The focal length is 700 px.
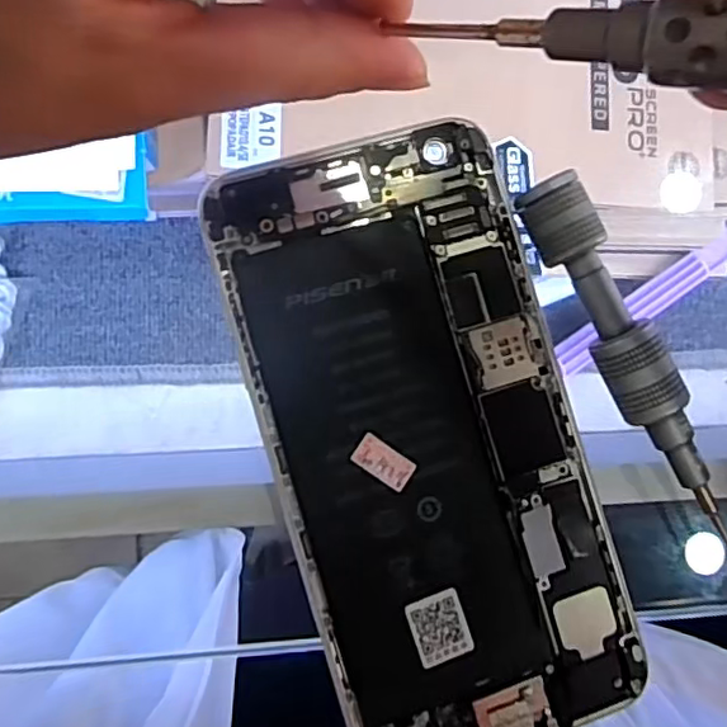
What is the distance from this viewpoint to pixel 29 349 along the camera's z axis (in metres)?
0.434

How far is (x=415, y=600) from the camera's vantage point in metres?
0.178

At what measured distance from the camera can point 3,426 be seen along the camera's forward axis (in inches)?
17.36

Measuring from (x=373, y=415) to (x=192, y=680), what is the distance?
0.118 m

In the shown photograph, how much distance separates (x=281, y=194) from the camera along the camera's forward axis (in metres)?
0.178

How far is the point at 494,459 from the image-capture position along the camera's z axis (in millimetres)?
181

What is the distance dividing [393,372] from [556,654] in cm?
8.3

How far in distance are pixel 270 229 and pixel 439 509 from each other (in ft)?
0.271

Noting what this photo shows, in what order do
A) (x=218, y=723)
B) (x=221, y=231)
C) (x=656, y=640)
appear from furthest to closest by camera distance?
(x=656, y=640)
(x=218, y=723)
(x=221, y=231)

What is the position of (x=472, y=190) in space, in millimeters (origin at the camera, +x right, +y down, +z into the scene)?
(29, -46, 182)

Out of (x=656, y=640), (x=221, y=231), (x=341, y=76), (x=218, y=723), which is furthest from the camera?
(x=656, y=640)

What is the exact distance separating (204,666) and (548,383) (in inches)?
5.80

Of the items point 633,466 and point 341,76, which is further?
point 633,466

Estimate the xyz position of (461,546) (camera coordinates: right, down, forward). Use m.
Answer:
(0.025, 0.046, 0.180)

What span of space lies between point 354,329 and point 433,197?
41 mm

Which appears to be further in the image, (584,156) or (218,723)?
(584,156)

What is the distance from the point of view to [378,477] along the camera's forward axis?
0.581ft

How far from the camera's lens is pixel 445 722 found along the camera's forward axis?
180 millimetres

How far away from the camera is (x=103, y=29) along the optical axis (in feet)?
0.306

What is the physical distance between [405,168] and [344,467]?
0.078 m

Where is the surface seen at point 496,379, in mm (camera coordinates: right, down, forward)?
(35, 4, 181)

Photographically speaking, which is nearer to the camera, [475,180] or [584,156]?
[475,180]

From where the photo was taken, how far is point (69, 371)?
436 millimetres
